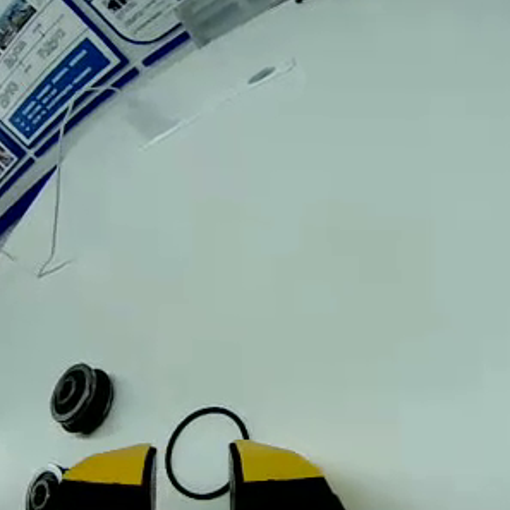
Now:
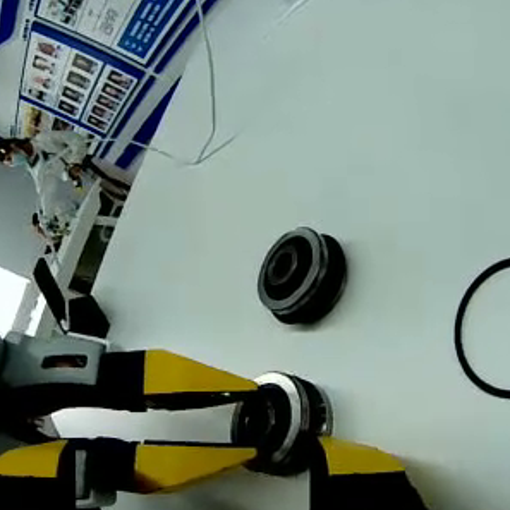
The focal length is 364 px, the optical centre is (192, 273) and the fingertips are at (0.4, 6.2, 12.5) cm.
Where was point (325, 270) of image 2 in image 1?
[92, 397]
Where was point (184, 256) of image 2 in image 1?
[12, 362]
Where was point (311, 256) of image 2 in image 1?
[84, 386]
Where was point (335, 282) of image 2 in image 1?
[101, 405]
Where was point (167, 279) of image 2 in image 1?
out of view
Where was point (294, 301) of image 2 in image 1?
[71, 416]
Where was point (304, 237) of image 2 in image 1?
[82, 371]
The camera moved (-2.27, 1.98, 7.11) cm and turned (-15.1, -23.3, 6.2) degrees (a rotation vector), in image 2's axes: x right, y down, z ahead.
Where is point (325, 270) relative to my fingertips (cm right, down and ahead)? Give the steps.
In image 1: (92, 397)
Lens distortion: too large to triangulate
Estimated depth ≈ 14.4 cm
Right of the camera ≈ 5.5 cm
Down from the camera ≈ -0.1 cm
From the fingertips = (right, down, depth) - fingertips = (5.5, -0.1, 14.4) - (0.4, 6.2, 12.5) = (5.1, -6.3, 1.9) cm
If I closed now, would that point be between the fingertips? no
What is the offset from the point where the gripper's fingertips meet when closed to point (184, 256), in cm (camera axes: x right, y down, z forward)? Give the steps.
In image 1: (12, 362)
Lens distortion: too large to triangulate
Estimated depth ≈ 33.5 cm
Right of the camera = (x - centre x) × depth / focal length = (184 - 192) × 33.5 / 364 = -0.7 cm
Down from the camera = (y - centre y) × depth / focal length = (256 - 273) × 33.5 / 364 = -1.6 cm
From the fingertips = (right, down, depth) - fingertips = (-0.7, -1.6, 33.5) - (0.4, 6.2, 12.5) = (-1.1, -7.8, 21.0) cm
If I closed now, would that point be between the fingertips? no
